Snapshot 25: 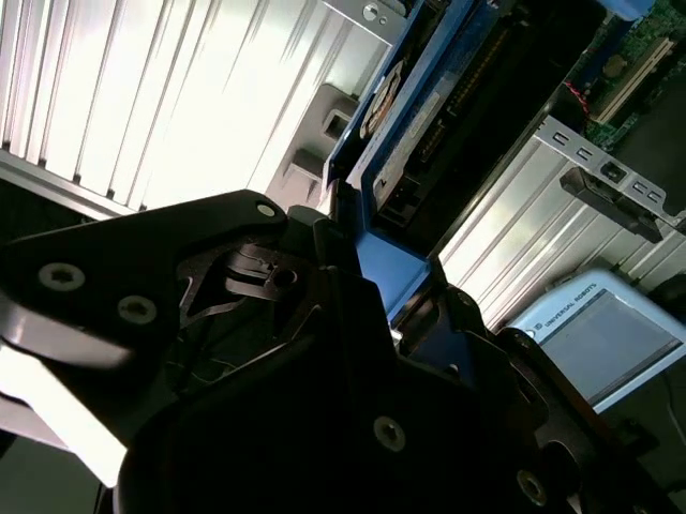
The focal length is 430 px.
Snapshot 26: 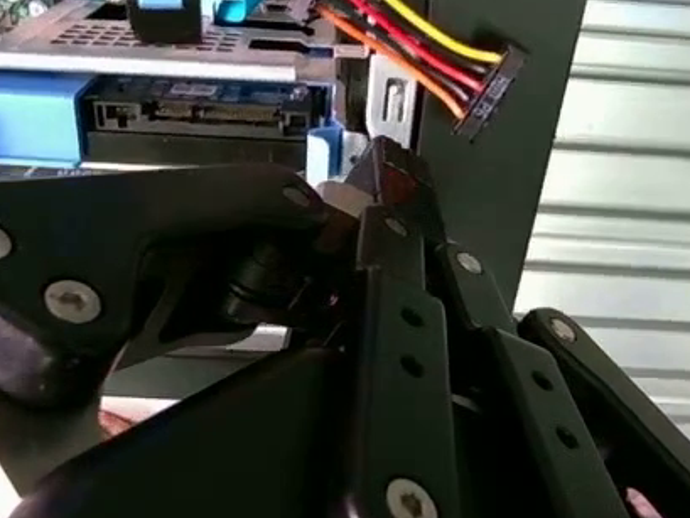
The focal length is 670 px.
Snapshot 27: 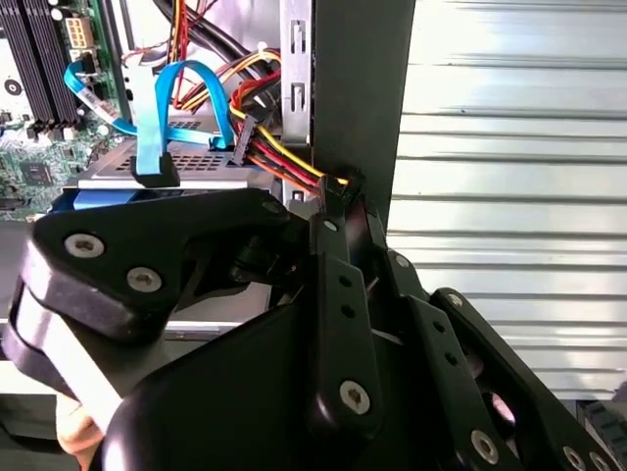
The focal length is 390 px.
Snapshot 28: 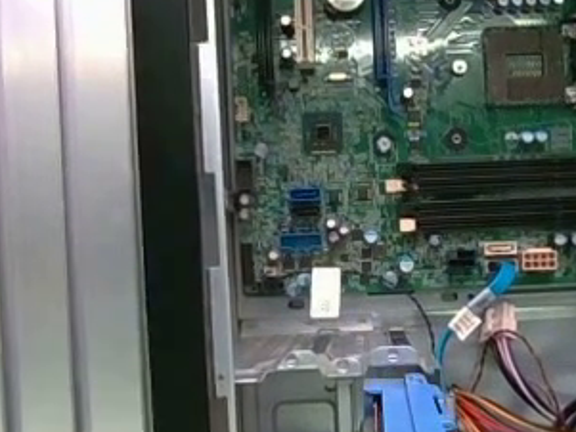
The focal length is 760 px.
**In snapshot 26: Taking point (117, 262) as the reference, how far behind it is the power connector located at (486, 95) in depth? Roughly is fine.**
approx. 0.07 meters

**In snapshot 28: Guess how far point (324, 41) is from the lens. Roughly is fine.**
approx. 0.41 meters

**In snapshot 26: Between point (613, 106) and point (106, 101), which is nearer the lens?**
point (106, 101)

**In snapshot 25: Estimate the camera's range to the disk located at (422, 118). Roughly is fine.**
approx. 0.13 meters

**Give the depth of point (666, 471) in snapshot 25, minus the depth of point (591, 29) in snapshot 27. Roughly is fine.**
1.78 meters

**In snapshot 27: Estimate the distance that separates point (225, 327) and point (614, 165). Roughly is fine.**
approx. 0.37 meters

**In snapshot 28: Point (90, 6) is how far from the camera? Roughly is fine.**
approx. 0.45 meters

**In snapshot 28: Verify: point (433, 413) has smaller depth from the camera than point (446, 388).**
yes

